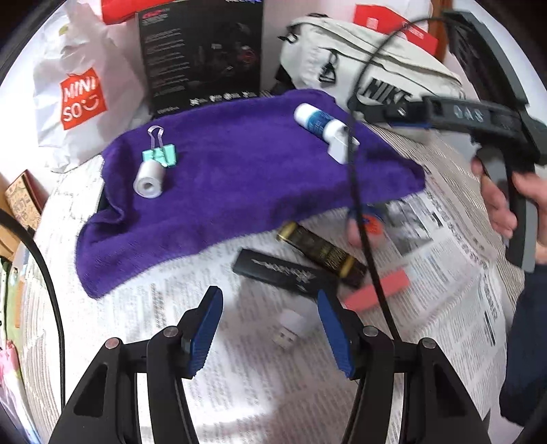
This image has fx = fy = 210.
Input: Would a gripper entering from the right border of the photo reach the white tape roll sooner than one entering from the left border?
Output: no
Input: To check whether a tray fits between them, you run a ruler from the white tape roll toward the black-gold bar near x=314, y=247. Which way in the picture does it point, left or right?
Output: right
